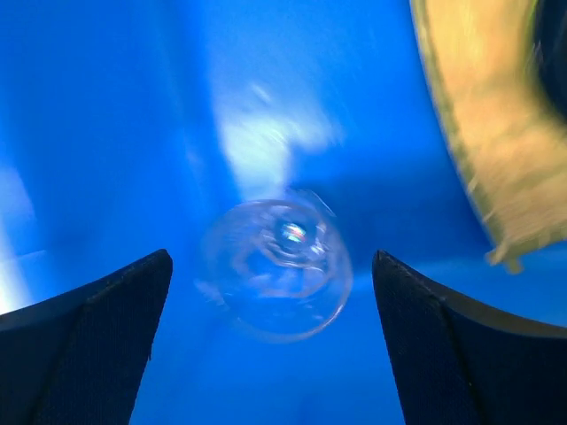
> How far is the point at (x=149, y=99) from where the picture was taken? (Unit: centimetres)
23.8 cm
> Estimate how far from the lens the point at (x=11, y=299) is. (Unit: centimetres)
15.6 cm
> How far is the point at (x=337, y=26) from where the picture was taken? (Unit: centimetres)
23.2 cm
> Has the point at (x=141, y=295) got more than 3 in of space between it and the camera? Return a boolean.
true
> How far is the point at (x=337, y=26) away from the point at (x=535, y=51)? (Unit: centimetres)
12.3 cm
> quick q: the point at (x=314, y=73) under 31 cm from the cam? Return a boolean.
true
